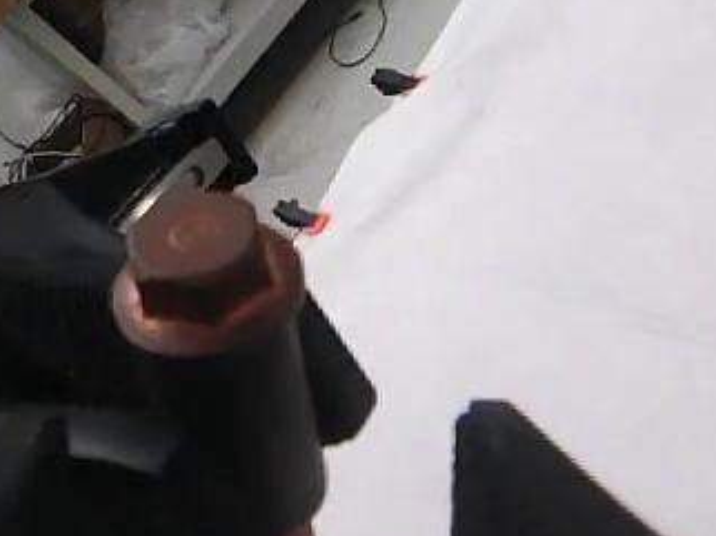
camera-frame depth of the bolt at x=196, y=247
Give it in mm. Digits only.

115

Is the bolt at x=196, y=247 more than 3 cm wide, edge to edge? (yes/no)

No.

